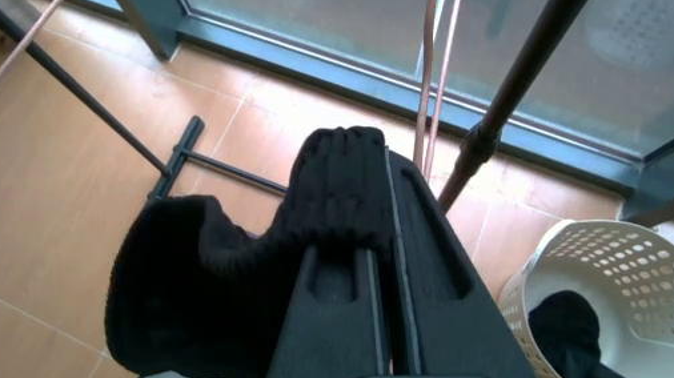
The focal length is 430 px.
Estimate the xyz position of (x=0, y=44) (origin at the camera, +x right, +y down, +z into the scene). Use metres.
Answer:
(-1.167, -0.502, 1.467)

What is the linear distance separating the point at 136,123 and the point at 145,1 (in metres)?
0.364

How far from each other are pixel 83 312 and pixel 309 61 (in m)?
0.972

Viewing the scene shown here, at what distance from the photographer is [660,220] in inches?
42.22

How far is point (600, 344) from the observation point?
1.069 metres

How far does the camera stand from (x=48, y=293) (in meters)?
1.194

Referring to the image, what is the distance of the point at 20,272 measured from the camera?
1.215 metres

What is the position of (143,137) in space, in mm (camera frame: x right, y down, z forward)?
(-602, -160, 1329)

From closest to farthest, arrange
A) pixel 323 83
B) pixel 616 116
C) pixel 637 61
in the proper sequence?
pixel 637 61, pixel 616 116, pixel 323 83

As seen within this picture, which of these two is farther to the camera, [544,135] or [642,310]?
[544,135]

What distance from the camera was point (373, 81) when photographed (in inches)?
51.62

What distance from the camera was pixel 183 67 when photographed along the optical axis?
4.614 feet

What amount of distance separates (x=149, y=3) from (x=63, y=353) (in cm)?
100.4

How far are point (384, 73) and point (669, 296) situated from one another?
0.913m

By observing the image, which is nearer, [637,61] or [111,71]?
[637,61]

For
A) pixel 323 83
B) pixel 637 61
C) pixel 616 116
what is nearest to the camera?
pixel 637 61

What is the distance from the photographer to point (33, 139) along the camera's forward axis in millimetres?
1349

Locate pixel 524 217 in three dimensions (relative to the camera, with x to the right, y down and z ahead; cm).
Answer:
(52.8, 8.1, 120.7)

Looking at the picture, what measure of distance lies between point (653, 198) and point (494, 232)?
39.1 centimetres

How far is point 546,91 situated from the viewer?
44.25 inches

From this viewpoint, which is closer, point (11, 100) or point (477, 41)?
point (477, 41)

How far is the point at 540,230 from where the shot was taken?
1.195m

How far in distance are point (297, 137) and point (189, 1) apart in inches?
23.12
